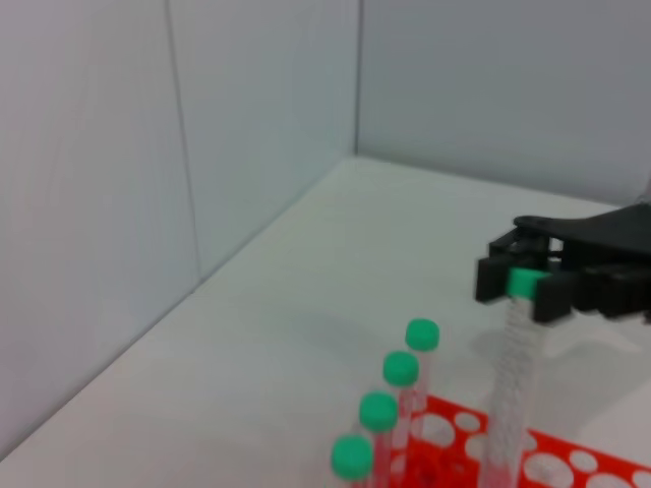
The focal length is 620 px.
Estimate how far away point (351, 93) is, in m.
0.830
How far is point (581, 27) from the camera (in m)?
0.704
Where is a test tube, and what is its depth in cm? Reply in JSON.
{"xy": [378, 407], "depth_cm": 33.4}
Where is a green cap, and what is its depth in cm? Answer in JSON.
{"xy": [351, 458], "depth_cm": 30.4}
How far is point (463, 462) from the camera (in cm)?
38.5
